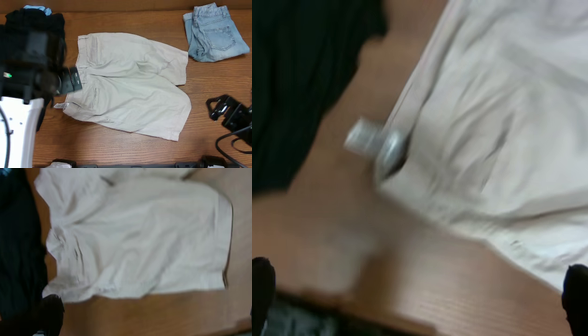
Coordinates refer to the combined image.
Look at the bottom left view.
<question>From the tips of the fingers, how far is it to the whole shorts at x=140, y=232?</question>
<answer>I estimate 39.4 centimeters.</answer>
